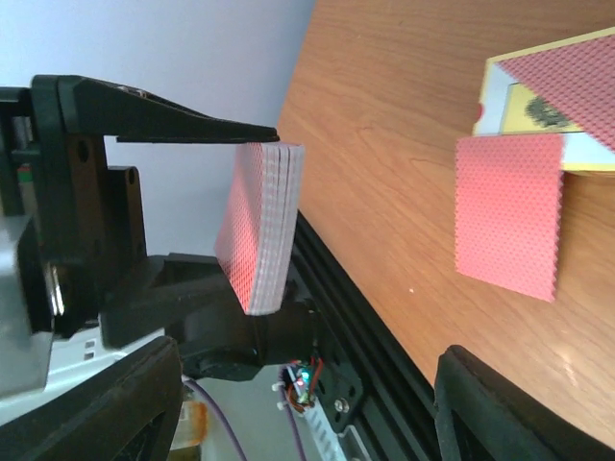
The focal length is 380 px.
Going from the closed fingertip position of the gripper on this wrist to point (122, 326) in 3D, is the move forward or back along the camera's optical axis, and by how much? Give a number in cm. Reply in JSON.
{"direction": "forward", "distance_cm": 6.0}

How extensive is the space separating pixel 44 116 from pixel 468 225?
0.225 meters

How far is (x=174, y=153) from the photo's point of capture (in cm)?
54.9

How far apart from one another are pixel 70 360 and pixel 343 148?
31.1 cm

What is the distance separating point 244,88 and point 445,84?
1.099ft

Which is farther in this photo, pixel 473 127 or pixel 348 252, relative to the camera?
pixel 348 252

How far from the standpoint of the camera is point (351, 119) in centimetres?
37.9

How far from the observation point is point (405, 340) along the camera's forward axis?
0.287 m

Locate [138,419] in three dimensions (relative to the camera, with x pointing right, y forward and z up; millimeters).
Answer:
(-34, 75, -38)

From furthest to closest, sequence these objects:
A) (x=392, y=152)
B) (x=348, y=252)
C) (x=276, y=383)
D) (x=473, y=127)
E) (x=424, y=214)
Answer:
(x=276, y=383) > (x=348, y=252) > (x=392, y=152) > (x=424, y=214) > (x=473, y=127)

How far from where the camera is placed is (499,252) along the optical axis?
0.729 feet

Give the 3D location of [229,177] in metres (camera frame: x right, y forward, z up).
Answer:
(-0.126, 0.601, 0.084)

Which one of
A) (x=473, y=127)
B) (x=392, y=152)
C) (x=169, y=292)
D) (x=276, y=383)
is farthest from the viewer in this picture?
(x=276, y=383)

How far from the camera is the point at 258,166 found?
0.444 feet

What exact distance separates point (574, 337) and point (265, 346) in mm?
240

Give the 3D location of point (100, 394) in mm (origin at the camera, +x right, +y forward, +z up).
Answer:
(-35, 62, -28)

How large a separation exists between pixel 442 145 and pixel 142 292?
0.726 feet

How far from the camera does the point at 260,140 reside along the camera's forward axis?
15.9 cm

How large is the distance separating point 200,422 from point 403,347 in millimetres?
548

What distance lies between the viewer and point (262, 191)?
13.0 centimetres

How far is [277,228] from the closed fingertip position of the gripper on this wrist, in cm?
5.3

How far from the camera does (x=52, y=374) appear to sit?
30.3cm

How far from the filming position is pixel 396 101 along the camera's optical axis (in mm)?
322

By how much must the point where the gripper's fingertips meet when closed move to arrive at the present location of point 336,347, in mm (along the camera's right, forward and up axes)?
(26, 256, -76)

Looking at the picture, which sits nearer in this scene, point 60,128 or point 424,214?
point 60,128

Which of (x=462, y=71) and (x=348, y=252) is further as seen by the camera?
(x=348, y=252)

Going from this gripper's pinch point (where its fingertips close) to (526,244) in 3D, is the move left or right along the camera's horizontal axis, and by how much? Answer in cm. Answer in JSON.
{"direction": "right", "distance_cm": 11.9}
